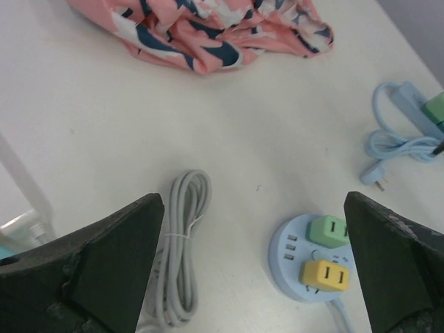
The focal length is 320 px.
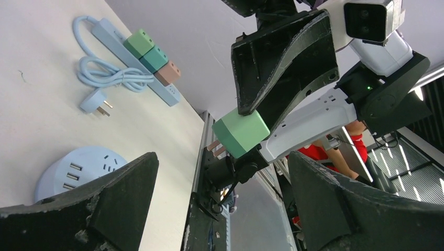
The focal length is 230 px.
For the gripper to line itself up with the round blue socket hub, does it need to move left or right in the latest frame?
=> left
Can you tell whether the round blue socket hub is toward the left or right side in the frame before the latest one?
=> right
